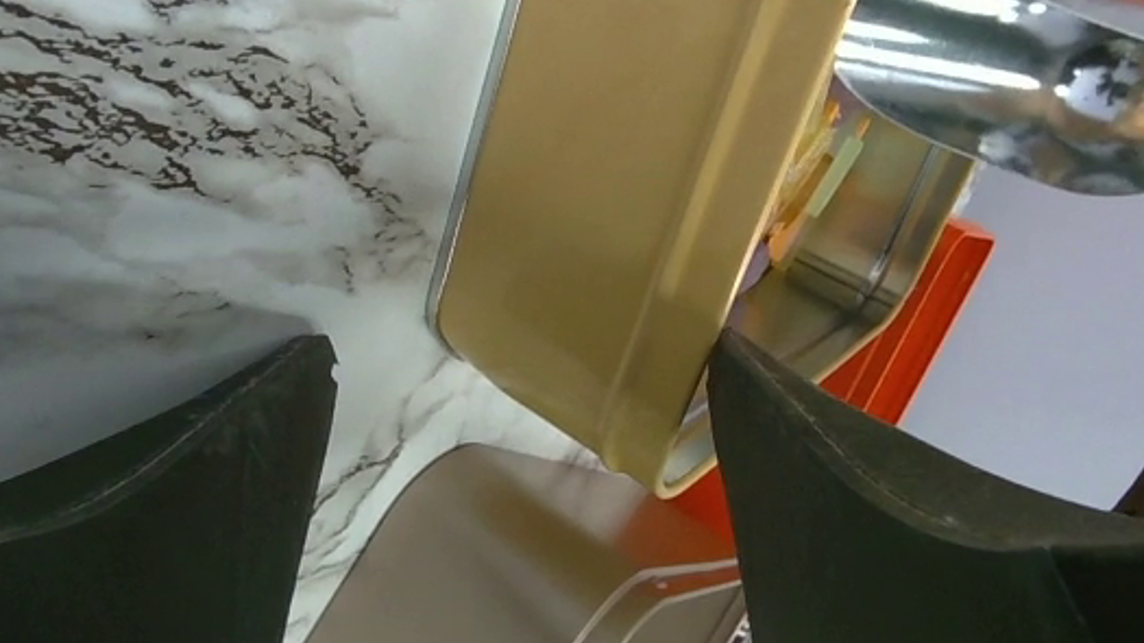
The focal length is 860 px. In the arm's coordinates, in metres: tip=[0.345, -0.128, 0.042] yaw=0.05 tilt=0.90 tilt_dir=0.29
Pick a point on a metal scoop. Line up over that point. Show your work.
Metal scoop: pixel (1088, 90)
Going straight down, the gripper lands at: (403, 282)
Gap right in the image ~ 0.121 m
Gap up in the image ~ 0.019 m
Image right, in the arm's axes = (cos(yaw), sin(yaw)) = (cos(0.05), sin(0.05)) = (0.999, 0.050)
Image up, in the arm's axes = (-sin(yaw), cos(yaw)) = (-0.050, 0.999)
Move = gap right * image right + gap up * image up = 0.121 * (0.999, 0.050) + 0.019 * (-0.050, 0.999) = (0.120, 0.025) m
Goal = tip + move = (0.345, -0.128) + (0.120, 0.025) = (0.465, -0.103) m
Distance to move = sqrt(0.120**2 + 0.025**2) = 0.123 m
Lined up to begin with (within 0.02 m)? 0.123 >= 0.02, so no
